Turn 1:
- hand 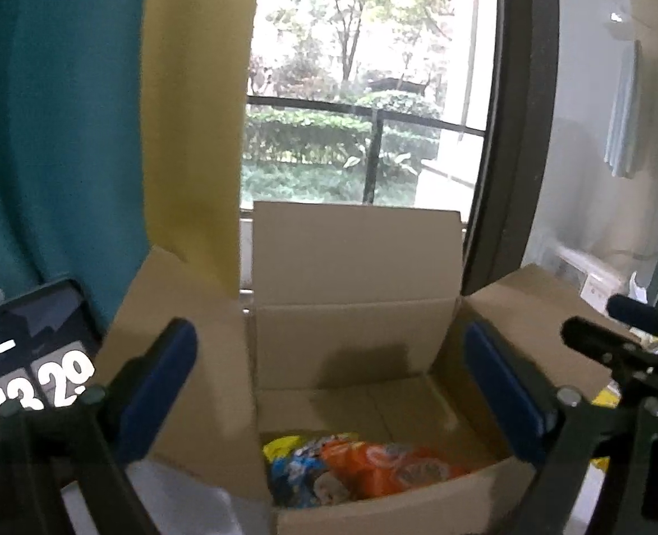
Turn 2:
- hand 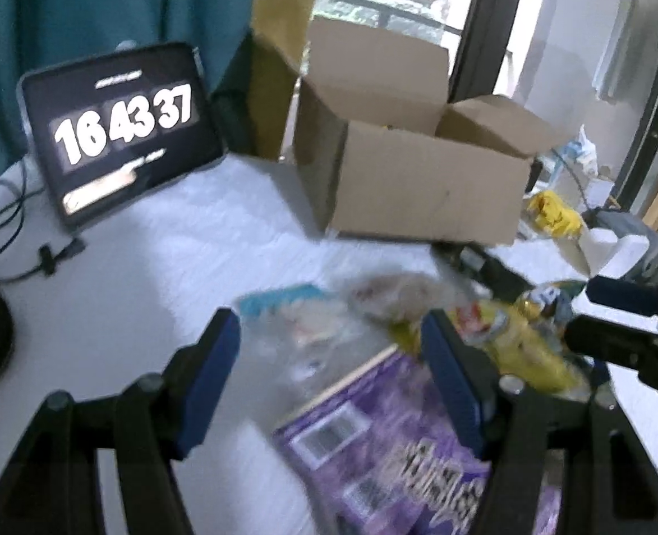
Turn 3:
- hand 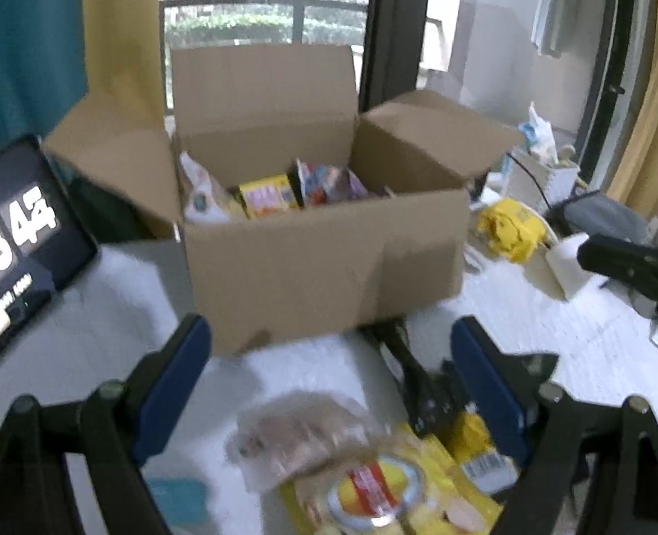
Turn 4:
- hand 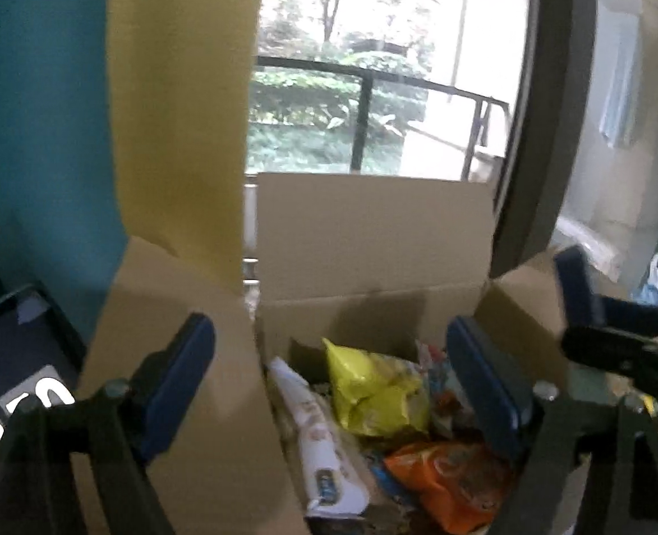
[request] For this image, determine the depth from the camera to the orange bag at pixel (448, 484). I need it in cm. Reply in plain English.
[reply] By my estimate, the orange bag at pixel (448, 484) is 21.8 cm from the camera.
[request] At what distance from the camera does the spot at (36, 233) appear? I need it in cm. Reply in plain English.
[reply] From the viewpoint of this photo, the spot at (36, 233) is 14.6 cm away.
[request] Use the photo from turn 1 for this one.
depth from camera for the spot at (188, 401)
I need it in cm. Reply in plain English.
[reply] From the lens, the spot at (188, 401) is about 18.4 cm away.
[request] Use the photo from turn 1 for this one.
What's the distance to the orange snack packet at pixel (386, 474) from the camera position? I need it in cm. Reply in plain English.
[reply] The orange snack packet at pixel (386, 474) sits 26.1 cm from the camera.
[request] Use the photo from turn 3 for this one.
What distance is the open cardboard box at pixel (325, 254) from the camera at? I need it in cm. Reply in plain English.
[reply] The open cardboard box at pixel (325, 254) lies at roughly 25.1 cm from the camera.
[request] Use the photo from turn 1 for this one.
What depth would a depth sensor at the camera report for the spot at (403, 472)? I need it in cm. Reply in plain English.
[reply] Looking through the camera, the spot at (403, 472) is about 26.6 cm away.
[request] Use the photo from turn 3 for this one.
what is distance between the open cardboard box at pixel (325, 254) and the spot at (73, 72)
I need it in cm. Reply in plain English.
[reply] distance from the open cardboard box at pixel (325, 254) to the spot at (73, 72) is roughly 31.2 cm
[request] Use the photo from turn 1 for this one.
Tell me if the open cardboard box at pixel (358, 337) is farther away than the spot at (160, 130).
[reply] yes
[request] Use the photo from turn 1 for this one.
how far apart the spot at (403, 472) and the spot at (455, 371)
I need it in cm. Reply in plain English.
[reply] Measured point to point, the spot at (403, 472) and the spot at (455, 371) are 19.5 cm apart.
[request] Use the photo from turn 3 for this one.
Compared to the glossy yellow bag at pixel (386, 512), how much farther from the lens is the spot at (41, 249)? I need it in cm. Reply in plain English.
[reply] The offset in depth of the spot at (41, 249) relative to the glossy yellow bag at pixel (386, 512) is 12.6 cm.
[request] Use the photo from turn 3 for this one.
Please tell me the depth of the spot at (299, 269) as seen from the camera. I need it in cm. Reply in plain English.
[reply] In camera coordinates, the spot at (299, 269) has a depth of 24.6 cm.
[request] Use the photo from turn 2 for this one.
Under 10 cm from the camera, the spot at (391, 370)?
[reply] no
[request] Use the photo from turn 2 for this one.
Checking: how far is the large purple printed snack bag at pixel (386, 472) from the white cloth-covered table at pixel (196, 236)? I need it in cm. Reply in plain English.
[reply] Measured in 3D, the distance from the large purple printed snack bag at pixel (386, 472) to the white cloth-covered table at pixel (196, 236) is 28.2 cm.
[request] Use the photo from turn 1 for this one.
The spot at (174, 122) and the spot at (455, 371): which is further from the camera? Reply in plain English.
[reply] Between the spot at (174, 122) and the spot at (455, 371), the greater distance from the camera belongs to the spot at (455, 371).
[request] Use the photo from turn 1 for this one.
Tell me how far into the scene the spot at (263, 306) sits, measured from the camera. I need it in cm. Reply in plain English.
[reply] The z-distance from the camera to the spot at (263, 306) is 36.0 cm.
